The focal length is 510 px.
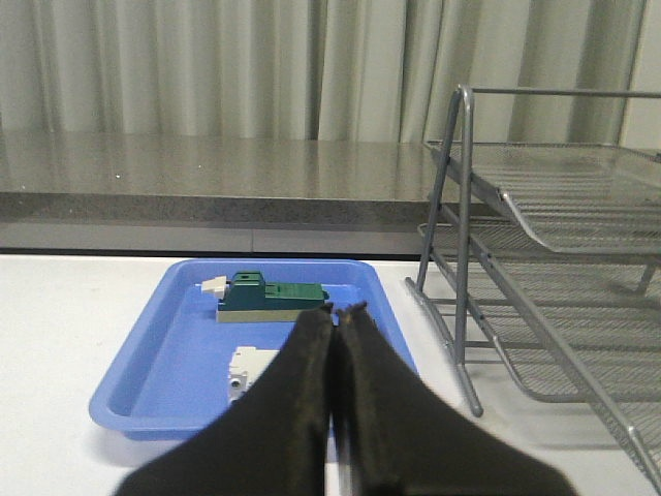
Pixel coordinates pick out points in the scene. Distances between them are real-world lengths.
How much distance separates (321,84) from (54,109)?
2.192 feet

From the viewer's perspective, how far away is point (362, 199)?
742 mm

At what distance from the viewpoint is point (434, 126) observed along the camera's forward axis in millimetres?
1285

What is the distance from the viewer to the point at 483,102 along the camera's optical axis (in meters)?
1.30

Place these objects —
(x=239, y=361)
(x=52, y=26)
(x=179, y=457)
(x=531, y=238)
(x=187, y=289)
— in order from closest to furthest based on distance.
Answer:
(x=179, y=457), (x=531, y=238), (x=239, y=361), (x=187, y=289), (x=52, y=26)

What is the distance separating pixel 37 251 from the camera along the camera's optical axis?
73.8cm

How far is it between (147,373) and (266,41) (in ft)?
3.08

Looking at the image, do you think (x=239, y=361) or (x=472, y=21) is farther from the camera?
(x=472, y=21)

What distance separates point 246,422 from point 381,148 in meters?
1.15

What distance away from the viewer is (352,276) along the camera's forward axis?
67.2 centimetres

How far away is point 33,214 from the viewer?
714 millimetres

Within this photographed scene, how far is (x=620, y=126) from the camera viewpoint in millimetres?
1304

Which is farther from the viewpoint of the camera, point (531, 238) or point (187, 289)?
point (187, 289)

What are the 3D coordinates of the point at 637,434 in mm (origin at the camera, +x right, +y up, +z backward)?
(152, -104, -253)

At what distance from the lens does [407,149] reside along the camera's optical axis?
118.9 cm

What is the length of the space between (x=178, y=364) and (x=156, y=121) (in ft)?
3.06

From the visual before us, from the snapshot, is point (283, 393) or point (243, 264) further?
point (243, 264)

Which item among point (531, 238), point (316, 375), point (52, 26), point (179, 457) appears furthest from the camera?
point (52, 26)

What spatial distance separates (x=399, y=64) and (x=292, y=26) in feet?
0.88

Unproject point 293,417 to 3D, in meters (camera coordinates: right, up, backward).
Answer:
(-0.006, -0.028, -0.074)

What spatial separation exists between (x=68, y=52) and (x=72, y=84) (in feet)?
0.24

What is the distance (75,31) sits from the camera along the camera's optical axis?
120.4cm

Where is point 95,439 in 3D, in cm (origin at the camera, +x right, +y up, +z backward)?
(-18.0, -16.3, -38.9)
